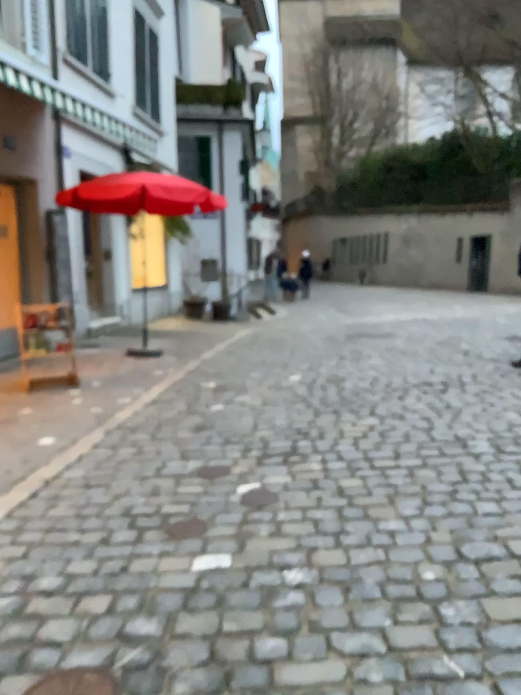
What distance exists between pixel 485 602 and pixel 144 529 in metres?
1.50

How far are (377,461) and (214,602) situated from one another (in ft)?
5.19

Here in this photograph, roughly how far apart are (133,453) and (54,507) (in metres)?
0.80

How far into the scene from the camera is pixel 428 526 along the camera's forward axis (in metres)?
2.61

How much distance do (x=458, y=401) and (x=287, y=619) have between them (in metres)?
2.98

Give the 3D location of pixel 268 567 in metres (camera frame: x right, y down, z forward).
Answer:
(0.04, 0.91, 2.35)

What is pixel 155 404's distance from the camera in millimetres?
4840

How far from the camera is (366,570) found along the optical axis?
2.28 metres

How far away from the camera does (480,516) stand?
8.81ft

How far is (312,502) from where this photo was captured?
295cm

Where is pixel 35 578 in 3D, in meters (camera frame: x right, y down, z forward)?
(-0.90, 0.95, 2.35)

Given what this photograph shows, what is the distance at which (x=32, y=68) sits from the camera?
183 inches

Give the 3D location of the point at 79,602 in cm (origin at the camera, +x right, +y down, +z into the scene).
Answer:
(-67, 97, 217)

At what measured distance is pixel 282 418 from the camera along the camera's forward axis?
4414 mm

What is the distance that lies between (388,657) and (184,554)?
998 millimetres

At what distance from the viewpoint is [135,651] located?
6.21 feet

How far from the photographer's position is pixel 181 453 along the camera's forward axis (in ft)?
12.3
